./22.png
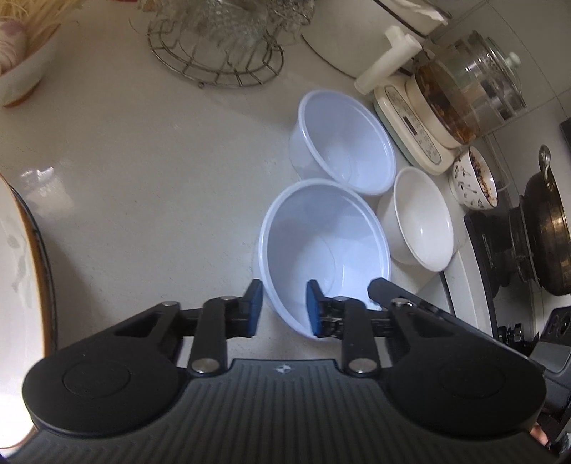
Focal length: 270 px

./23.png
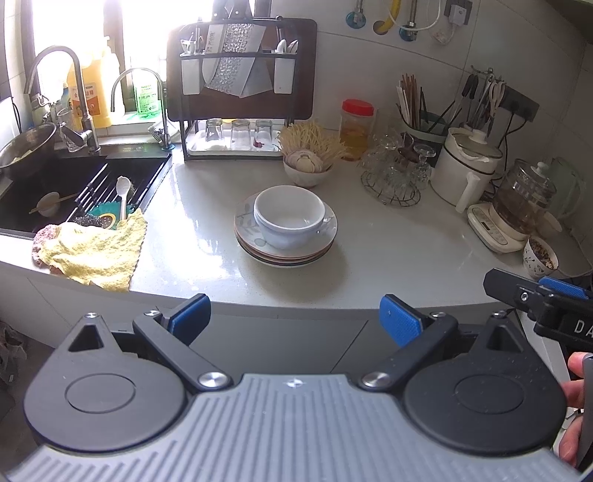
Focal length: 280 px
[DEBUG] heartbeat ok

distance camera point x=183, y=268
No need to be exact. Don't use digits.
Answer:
forty-five centimetres
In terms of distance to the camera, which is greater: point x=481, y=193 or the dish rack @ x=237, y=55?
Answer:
point x=481, y=193
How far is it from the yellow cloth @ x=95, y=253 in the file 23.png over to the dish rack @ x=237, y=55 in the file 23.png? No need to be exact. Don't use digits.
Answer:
fifty-two centimetres
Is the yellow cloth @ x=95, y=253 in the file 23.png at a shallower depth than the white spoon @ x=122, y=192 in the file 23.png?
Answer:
yes
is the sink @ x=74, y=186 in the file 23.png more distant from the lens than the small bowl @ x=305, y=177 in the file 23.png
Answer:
yes
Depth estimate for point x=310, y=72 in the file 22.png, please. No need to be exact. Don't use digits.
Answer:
thirty-one centimetres
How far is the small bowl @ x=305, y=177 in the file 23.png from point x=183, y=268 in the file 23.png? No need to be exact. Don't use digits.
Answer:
thirty-two centimetres
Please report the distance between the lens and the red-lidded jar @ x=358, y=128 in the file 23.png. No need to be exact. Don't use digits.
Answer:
seventy-three centimetres
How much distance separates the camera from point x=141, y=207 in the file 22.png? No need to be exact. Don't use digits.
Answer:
seventeen centimetres
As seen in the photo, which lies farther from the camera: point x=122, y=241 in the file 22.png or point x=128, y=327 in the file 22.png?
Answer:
point x=122, y=241 in the file 22.png
